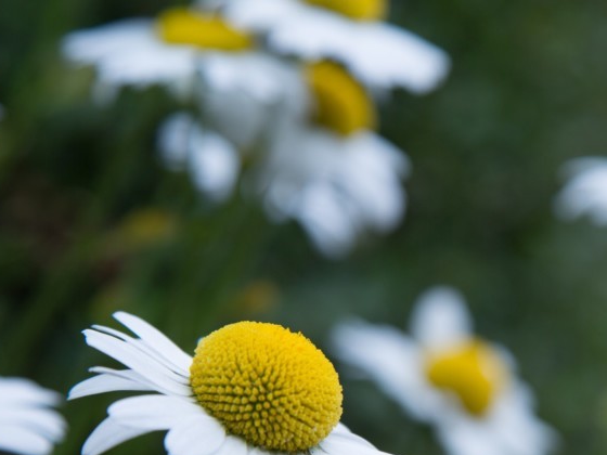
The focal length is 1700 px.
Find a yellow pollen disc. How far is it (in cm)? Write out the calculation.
Position in the image: (268, 386)
Edges: (196, 349), (337, 423)
Span in pixels = √((337 - 196)² + (423 - 349)²) = 159 px
Actual span ≈ 1.7 cm
Depth = focal length · actual span / span in pixels = 1700 · 1.7 / 159 = 18.2 cm
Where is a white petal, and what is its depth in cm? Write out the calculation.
Position in the image: (155, 412)
Edges: (108, 412), (207, 415)
Span in pixels = √((207 - 108)² + (415 - 412)²) = 99 px
Actual span ≈ 1.0 cm
Depth = focal length · actual span / span in pixels = 1700 · 1.0 / 99 = 17.2 cm
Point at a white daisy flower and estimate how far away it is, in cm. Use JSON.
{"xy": [249, 436], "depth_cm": 18.2}
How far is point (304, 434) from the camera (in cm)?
18.4
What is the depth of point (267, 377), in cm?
18.2
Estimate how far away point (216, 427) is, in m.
0.180
